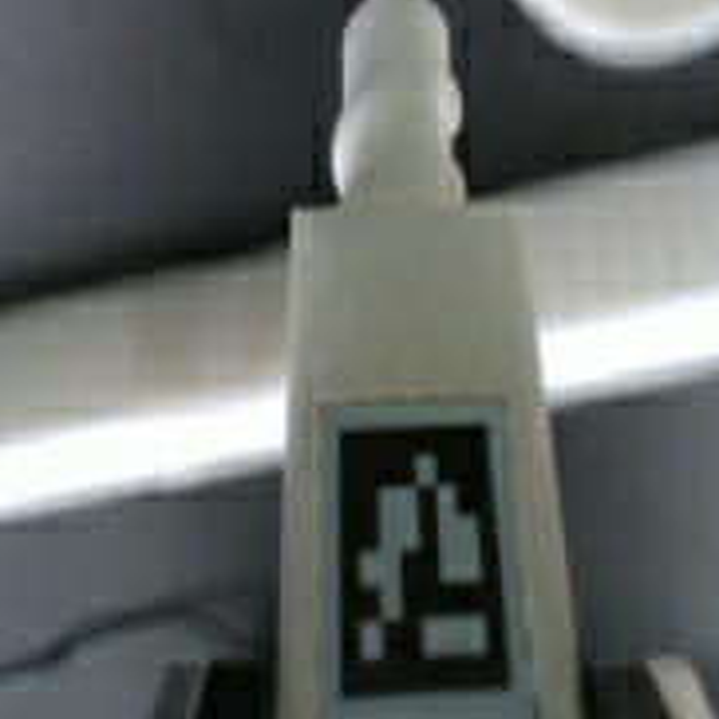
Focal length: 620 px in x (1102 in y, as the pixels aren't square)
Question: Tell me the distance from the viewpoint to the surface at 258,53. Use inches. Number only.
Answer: 6.7

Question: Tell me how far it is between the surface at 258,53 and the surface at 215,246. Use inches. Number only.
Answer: 1.8

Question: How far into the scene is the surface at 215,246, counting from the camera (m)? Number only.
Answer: 0.204

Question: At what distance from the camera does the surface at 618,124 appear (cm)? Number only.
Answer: 18.5

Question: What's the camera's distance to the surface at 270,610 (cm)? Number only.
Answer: 32.9

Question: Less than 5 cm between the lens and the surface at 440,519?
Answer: No

